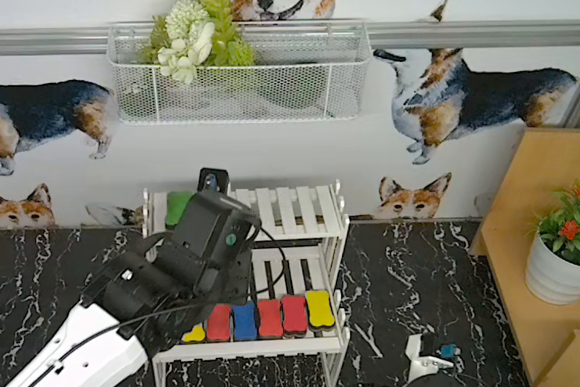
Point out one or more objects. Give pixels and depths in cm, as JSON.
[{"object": "artificial fern and flowers", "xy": [189, 37], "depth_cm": 80.7}]
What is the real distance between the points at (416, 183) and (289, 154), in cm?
29.0
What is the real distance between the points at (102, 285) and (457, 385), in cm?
36.7
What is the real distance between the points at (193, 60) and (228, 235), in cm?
38.6
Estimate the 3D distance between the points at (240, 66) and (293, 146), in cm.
30.5
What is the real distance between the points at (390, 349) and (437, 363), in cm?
35.1
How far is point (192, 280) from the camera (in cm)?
52.7
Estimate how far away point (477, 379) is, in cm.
100.8
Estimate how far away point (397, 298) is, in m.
1.121
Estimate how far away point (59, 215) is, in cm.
125.6
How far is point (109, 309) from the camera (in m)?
0.482
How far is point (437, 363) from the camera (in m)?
0.698
